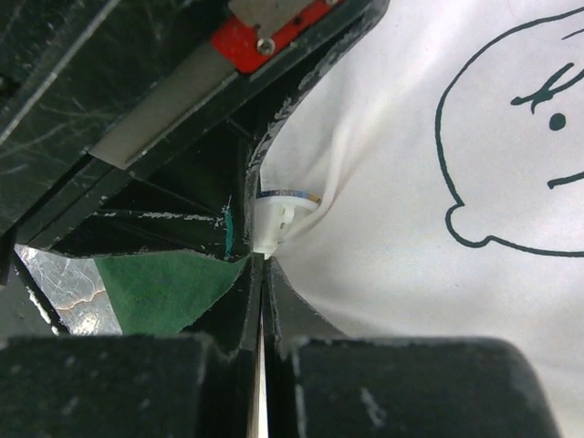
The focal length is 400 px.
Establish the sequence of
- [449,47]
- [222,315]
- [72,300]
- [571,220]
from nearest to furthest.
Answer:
[222,315], [571,220], [449,47], [72,300]

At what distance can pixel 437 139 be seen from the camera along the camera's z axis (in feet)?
0.512

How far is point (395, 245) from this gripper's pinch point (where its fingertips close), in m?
0.051

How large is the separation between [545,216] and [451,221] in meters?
0.030

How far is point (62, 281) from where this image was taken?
0.218 metres

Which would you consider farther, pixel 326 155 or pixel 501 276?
pixel 326 155

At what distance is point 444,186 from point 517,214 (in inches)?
1.03

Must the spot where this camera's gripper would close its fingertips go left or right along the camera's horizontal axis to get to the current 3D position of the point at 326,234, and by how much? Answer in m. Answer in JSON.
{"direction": "right", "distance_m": 0.025}

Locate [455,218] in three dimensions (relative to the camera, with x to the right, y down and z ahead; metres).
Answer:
(0.060, 0.000, 0.149)

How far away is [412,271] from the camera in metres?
0.148

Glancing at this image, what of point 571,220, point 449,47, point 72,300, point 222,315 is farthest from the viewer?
point 72,300

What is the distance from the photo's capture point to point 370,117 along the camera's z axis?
16.5 centimetres

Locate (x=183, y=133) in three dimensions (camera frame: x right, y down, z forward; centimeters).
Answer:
(-1.7, -1.4, 6.2)

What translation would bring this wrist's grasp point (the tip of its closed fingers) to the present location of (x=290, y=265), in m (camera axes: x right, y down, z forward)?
(0.011, 0.002, 0.014)

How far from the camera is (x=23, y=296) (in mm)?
226

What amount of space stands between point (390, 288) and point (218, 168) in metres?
0.080

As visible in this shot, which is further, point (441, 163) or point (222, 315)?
point (441, 163)

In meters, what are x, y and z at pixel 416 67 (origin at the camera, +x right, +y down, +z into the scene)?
(0.051, -0.062, 0.164)

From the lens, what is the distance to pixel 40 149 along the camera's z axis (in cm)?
5.6

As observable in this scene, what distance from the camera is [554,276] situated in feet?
0.453

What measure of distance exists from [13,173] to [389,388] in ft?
0.203

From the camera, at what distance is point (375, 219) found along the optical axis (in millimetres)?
155

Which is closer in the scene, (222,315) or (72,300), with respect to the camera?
(222,315)

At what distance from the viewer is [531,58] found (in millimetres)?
153

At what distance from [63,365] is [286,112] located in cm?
6.0

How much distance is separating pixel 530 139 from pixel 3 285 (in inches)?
6.63

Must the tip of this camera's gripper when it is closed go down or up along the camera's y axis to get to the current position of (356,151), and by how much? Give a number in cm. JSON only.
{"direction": "up", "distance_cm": 4.5}
